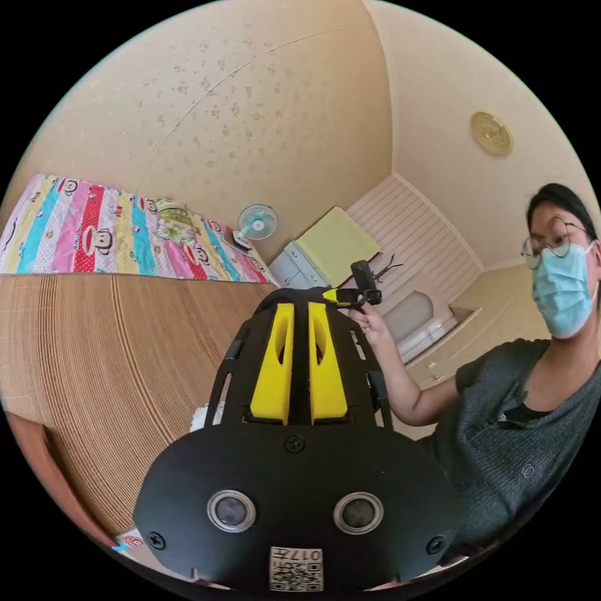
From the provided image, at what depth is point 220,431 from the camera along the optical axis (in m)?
0.047

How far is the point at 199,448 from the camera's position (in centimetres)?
4.0

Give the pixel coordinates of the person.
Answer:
(519, 400)

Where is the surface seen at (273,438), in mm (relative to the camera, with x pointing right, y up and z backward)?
(-10, -43, -47)

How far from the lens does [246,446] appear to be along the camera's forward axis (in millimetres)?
44

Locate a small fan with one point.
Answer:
(257, 222)

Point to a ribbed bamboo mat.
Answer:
[112, 350]

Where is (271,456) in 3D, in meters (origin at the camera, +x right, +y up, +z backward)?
(-0.010, -0.046, -0.042)

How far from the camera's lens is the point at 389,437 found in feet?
0.152

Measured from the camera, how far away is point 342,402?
2.49 inches

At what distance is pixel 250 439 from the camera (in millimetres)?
46

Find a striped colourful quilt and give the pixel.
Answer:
[94, 231]

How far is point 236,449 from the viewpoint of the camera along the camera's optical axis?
4.3 centimetres

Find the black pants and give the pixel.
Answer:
[295,293]

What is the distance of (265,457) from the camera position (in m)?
0.042
